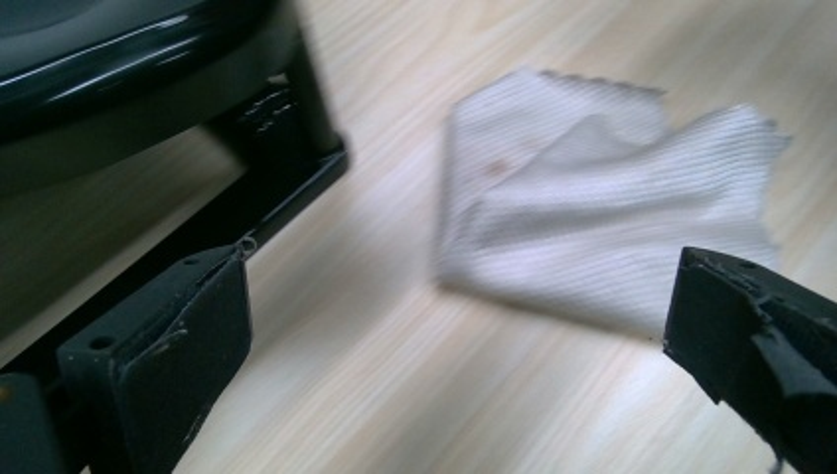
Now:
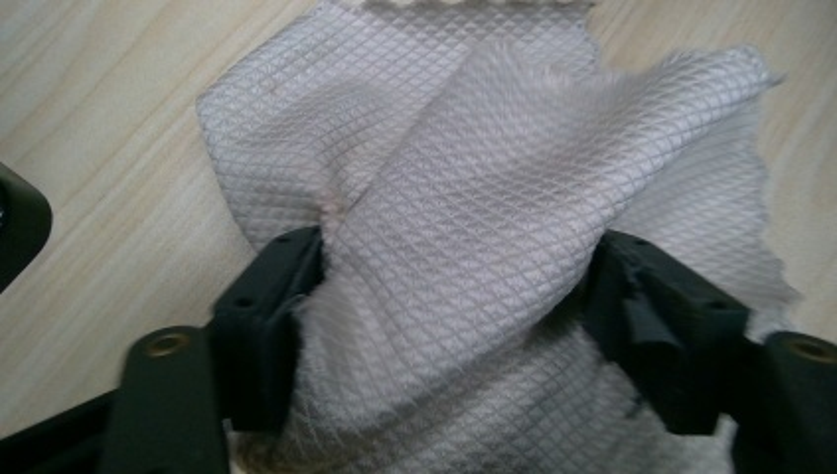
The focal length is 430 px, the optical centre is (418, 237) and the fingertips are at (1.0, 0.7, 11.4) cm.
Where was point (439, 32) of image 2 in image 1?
[576, 93]
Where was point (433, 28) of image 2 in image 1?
[573, 90]
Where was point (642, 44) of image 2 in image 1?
[688, 116]
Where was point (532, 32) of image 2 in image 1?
[629, 101]
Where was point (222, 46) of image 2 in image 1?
[450, 78]
